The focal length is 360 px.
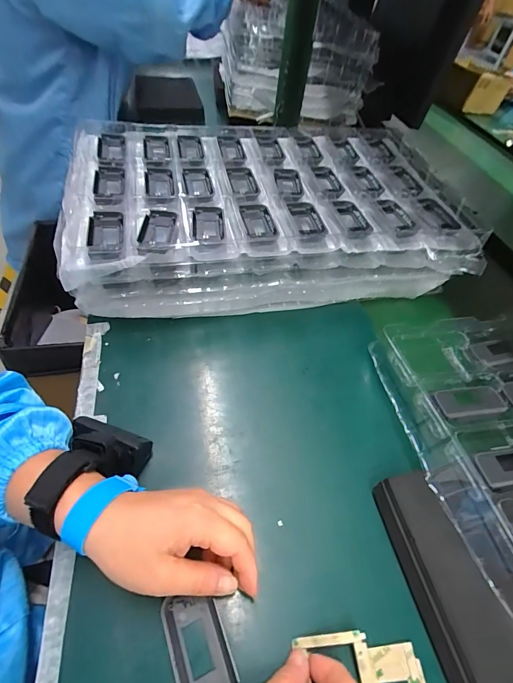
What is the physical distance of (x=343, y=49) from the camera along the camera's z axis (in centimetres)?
74.2

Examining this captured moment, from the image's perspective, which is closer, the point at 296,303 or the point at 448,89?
the point at 296,303

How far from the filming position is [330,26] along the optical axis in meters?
0.758

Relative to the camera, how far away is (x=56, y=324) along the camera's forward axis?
0.956 meters

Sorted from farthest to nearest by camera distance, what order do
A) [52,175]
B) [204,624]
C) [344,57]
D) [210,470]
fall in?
[52,175] → [344,57] → [210,470] → [204,624]

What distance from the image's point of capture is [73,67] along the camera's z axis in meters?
0.657

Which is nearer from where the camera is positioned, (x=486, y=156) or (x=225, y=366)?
(x=225, y=366)

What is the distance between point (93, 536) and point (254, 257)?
30.2cm

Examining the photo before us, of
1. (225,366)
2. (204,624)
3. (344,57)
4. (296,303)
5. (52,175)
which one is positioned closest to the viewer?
(204,624)

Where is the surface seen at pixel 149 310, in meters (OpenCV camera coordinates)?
(-0.130, -0.038, 0.435)

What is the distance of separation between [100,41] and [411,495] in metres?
0.812

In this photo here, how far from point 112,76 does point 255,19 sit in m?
0.303

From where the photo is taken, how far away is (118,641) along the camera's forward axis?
0.251m

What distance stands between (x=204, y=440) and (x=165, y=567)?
5.00 inches

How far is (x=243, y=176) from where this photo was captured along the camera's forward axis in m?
0.509

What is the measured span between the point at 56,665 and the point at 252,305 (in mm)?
374

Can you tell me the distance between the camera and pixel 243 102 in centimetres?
79.2

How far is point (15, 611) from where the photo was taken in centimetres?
27.4

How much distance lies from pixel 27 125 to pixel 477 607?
106.1 centimetres

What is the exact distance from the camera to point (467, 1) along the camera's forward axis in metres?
0.670

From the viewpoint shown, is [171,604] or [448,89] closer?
[171,604]

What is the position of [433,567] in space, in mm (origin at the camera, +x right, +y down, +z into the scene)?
(135, 172, 271)

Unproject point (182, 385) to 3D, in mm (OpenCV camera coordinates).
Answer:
(-81, 48, 393)
